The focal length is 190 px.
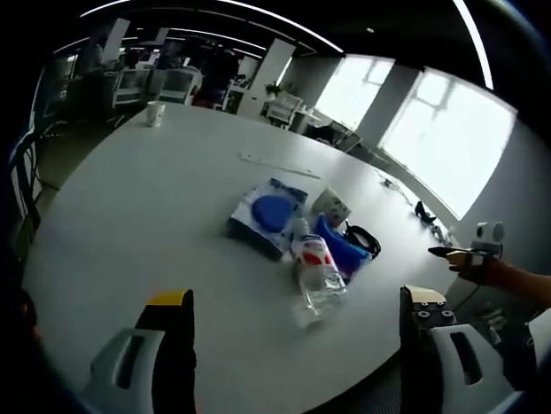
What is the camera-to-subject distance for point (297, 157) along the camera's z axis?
74.8cm

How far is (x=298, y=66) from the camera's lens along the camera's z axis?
4780 millimetres

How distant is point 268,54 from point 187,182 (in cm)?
585.8

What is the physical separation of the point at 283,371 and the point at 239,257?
0.570 feet

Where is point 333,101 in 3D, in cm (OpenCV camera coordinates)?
(126.2, -240.0, 361.5)

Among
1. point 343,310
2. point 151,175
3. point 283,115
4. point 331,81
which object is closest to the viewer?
point 343,310

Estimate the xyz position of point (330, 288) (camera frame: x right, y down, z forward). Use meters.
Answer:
(0.072, 0.108, 0.223)

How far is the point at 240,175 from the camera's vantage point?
1.511ft

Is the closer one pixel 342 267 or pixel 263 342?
pixel 263 342

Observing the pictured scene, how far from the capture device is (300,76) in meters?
4.674

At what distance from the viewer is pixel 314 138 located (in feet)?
8.709

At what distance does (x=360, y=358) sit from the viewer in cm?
18.6

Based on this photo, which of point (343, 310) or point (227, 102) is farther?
point (227, 102)

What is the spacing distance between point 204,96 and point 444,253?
285.0cm

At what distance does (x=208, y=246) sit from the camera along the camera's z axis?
263mm

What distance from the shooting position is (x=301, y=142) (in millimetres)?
999

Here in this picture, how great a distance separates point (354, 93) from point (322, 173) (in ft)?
11.672

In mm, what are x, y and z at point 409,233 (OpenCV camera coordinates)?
(567, 111, 642)

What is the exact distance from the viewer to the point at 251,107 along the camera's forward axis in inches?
114.30

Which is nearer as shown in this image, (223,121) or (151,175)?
(151,175)

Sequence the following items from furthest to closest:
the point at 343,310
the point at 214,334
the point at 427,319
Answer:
the point at 343,310, the point at 214,334, the point at 427,319

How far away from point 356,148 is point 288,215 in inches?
102.77

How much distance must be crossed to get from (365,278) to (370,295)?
1.63 inches
